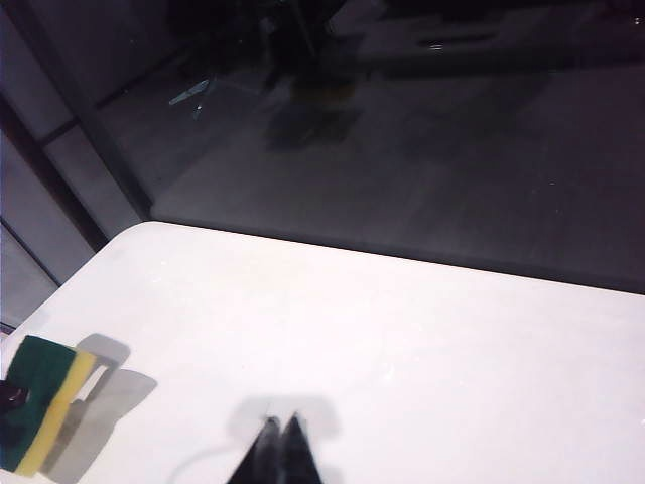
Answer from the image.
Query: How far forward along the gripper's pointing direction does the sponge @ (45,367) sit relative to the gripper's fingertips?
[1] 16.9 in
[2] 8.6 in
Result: [2]
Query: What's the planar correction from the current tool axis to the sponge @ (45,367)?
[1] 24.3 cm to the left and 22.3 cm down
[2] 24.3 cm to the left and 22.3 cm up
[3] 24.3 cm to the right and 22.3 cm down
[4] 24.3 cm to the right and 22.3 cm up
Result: [1]
